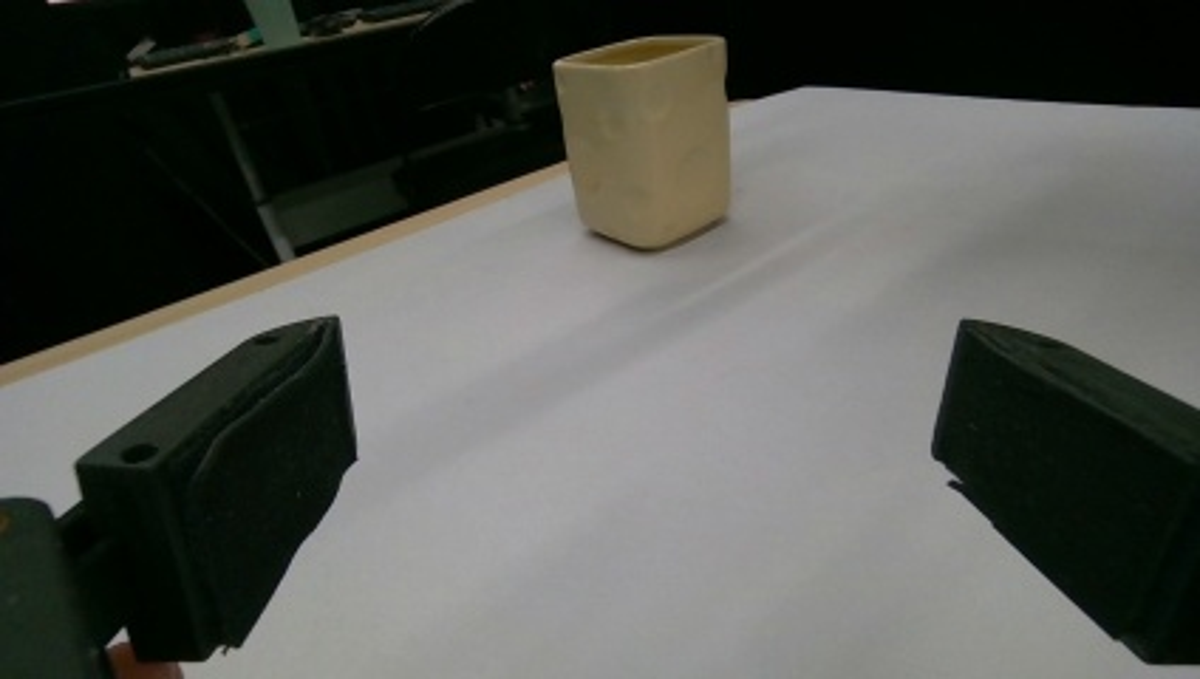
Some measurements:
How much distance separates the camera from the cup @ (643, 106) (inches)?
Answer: 13.0 inches
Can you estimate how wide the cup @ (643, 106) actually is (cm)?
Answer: 9.7 centimeters
